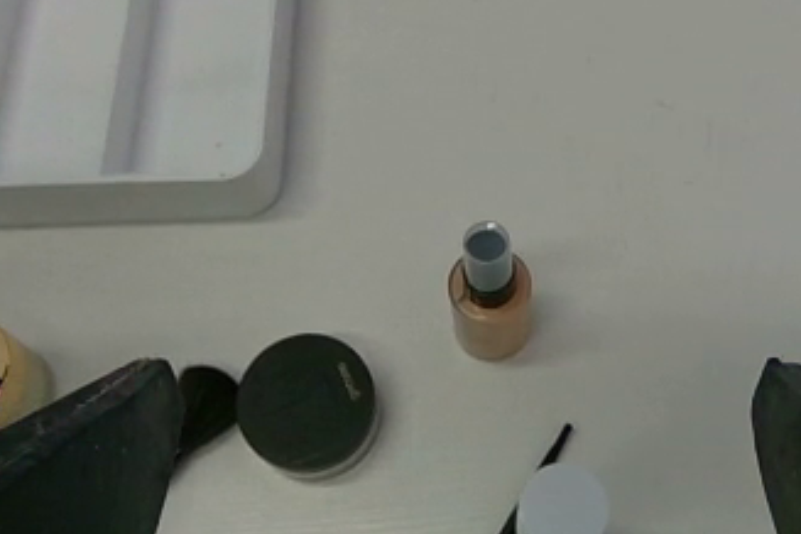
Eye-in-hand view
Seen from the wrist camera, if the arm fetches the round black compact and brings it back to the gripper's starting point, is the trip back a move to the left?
No
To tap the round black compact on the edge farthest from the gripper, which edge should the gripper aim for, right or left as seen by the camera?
Left
